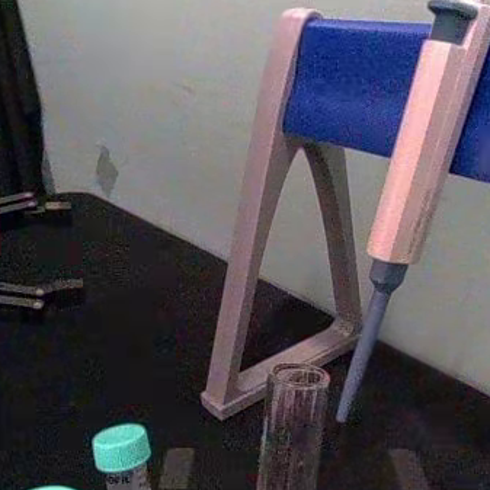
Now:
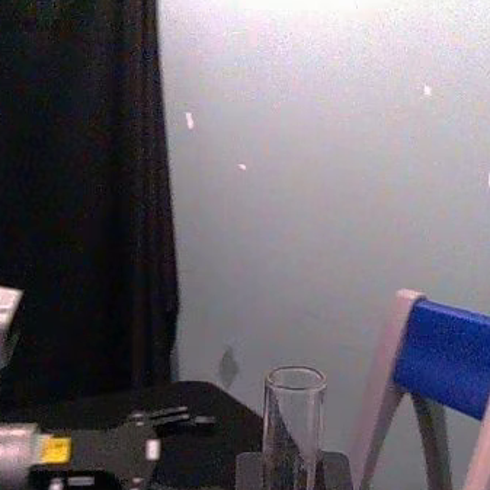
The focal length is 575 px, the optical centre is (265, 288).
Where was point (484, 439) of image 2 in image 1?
[396, 176]
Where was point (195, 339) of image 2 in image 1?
[65, 145]
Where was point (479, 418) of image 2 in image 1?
[387, 152]
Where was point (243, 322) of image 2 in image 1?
[114, 113]
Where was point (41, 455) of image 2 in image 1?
out of view
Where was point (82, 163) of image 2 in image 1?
out of view
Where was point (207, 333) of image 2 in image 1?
[76, 135]
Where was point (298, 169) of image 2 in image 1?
out of view
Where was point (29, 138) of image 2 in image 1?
out of view
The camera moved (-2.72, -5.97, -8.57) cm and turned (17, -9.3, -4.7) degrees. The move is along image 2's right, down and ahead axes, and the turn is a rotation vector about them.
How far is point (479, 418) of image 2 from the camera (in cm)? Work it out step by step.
Same point in image 1: (387, 152)
Lens distortion: small
Without the rotation = (387, 152) rotated by (-17, 9.3, 4.7) degrees = (489, 338)
Parallax in y = 338 - 418 = -80 px
Pixels from centre = 338 - 288 = 50 px
Depth = (focal length * move down - pixels from centre * move ahead) / parallax = (575 * (-5.97) - 50 * (-8.57)) / (-80) = (-3432.75 - (-428.5)) / (-80) = -3004.25 / (-80) = 37.6 cm
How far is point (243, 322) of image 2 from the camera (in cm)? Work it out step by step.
Same point in image 1: (114, 113)
Lens distortion: small
Without the rotation = (114, 113) rotated by (-17, 9.3, 4.7) degrees = (222, 284)
Parallax in y = 284 - 322 = -38 px
Pixels from centre = 284 - 288 = -4 px
Depth = (focal length * move down - pixels from centre * move ahead) / parallax = (575 * (-5.97) - (-4) * (-8.57)) / (-38) = (-3432.75 - 34.28) / (-38) = -3467.03 / (-38) = 91.2 cm
